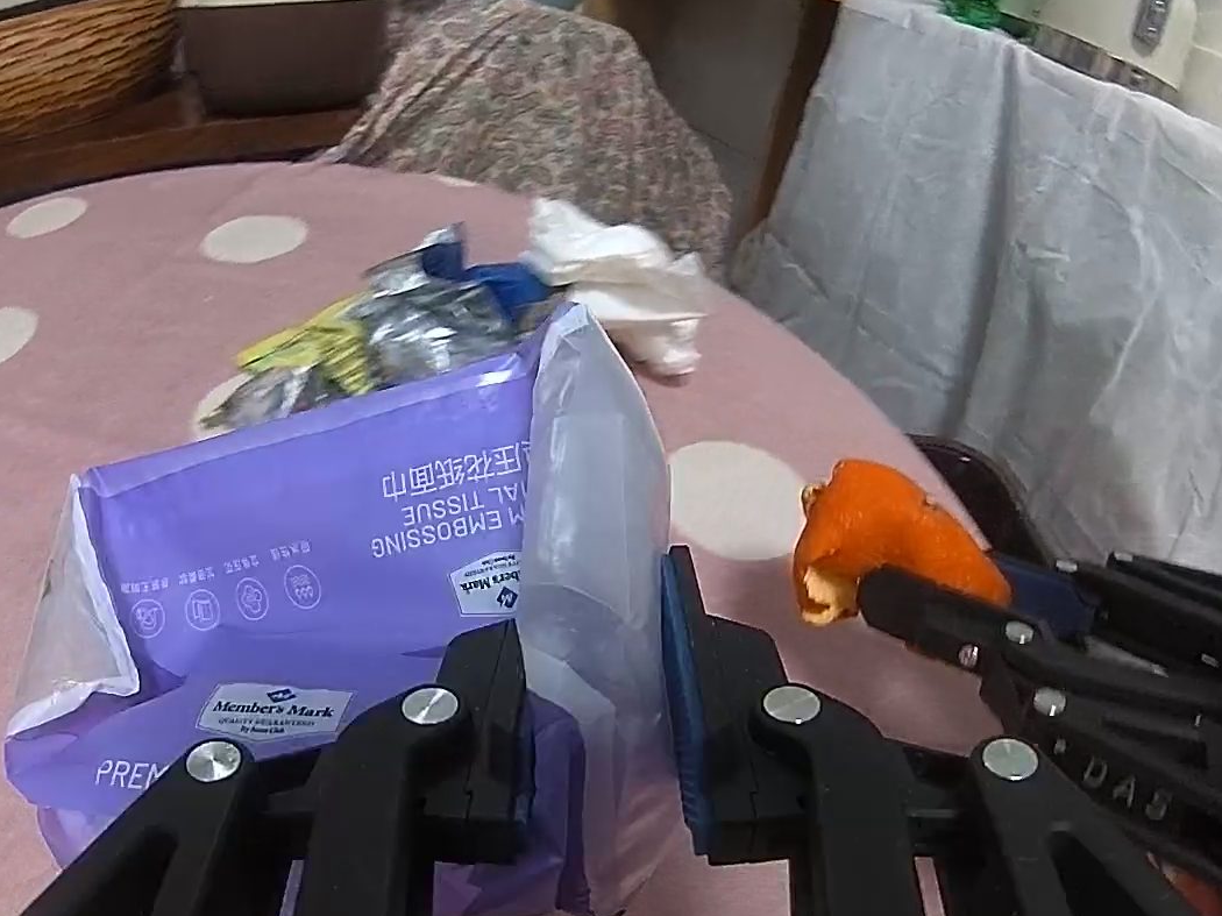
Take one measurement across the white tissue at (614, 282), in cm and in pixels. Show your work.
True size ≈ 8.7 cm
Edge pixels: (530, 239), (698, 325)
Size in the image = sqrt((698 - 530)^2 + (325 - 239)^2) = 189 px
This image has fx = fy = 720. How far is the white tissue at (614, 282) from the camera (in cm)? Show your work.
Depth = focal length * true size / size in the image = 720 * 8.7 / 189 = 33.1 cm
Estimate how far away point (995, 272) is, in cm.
59.8
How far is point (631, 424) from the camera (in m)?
0.116
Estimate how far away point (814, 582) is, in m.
0.182
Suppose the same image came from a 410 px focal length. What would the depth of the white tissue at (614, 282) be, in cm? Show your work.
Depth = focal length * true size / size in the image = 410 * 8.7 / 189 = 18.9 cm
